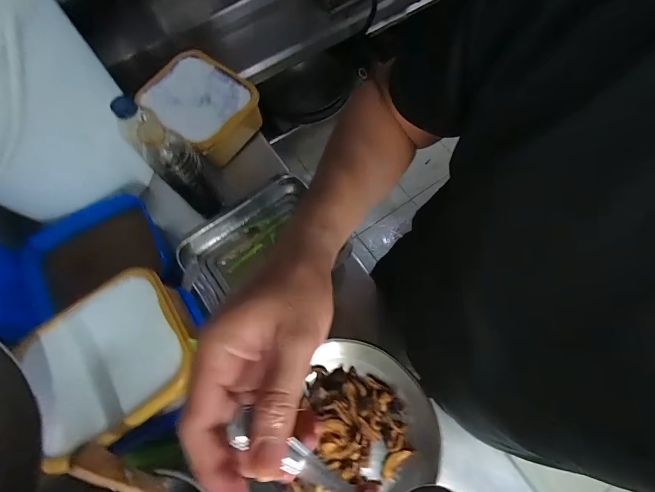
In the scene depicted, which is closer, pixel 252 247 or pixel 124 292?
pixel 124 292

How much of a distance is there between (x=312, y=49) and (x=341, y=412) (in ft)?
3.715

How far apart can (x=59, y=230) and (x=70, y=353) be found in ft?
0.803

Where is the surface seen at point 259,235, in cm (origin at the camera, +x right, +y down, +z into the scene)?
(-11.4, -1.7, 57.3)

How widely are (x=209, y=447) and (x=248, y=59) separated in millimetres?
1124

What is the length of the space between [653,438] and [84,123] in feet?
2.522

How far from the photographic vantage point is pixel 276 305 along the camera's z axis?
0.625 feet

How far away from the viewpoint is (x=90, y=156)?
58.5cm

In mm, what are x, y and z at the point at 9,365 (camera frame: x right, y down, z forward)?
(-326, 122, 349)

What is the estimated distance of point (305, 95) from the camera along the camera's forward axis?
1.312 m

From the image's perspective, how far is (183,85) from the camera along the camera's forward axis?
0.624 meters

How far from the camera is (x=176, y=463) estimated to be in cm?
44.5

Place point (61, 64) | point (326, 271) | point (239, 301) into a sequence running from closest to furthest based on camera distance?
point (239, 301)
point (326, 271)
point (61, 64)

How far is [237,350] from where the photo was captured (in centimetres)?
18.7

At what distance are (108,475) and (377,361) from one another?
297 mm

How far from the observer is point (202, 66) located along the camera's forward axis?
2.071 ft

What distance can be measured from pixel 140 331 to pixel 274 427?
301 millimetres

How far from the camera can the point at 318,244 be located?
0.724 feet

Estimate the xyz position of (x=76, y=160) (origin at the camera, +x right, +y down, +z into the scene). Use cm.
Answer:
(-42.6, -14.5, 57.7)

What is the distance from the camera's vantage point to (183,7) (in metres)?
0.957

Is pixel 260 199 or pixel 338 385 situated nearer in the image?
pixel 338 385

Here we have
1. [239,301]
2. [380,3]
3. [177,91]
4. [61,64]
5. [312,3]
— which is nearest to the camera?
[239,301]

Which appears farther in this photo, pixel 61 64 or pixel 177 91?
pixel 177 91
